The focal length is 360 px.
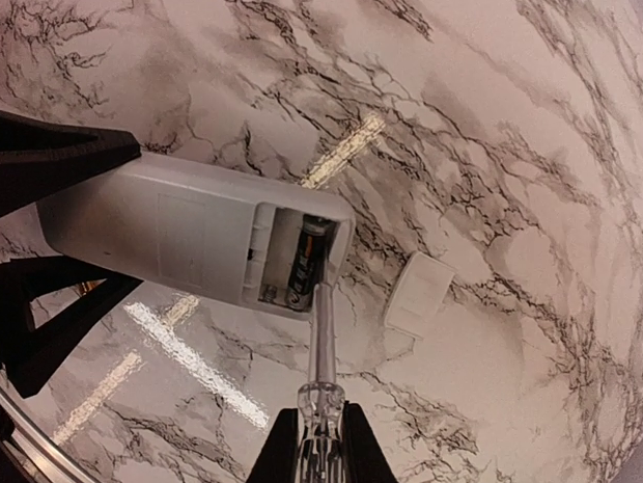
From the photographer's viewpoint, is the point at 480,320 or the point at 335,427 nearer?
the point at 335,427

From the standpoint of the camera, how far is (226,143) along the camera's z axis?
0.187 metres

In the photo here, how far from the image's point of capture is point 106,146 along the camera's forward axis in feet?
0.328

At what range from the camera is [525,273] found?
0.745 ft

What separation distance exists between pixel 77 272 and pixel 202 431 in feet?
0.414

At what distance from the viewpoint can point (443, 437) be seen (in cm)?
22.6

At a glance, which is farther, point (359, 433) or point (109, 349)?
point (109, 349)

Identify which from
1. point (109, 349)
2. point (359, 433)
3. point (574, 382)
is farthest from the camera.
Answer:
point (574, 382)

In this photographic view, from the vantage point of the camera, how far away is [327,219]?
0.397ft

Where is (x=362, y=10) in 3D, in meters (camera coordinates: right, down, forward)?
(0.027, -0.146, 0.194)

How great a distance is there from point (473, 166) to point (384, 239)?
0.078 meters

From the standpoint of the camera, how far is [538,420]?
0.802 ft

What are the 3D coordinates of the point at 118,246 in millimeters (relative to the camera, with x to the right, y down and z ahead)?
(-79, 2, 124)

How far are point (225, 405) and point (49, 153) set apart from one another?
0.172 meters

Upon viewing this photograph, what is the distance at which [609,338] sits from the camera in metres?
0.254

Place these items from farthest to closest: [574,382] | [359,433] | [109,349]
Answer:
[574,382] > [109,349] > [359,433]

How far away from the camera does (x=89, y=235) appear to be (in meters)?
0.121

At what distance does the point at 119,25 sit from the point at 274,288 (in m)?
0.187

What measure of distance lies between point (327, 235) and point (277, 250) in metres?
0.020

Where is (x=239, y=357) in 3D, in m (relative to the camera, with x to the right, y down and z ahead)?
(-0.048, 0.067, 0.196)

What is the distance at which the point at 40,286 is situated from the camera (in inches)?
5.15

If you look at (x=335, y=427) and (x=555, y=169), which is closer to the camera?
(x=335, y=427)

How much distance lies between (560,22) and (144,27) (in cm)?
32.6
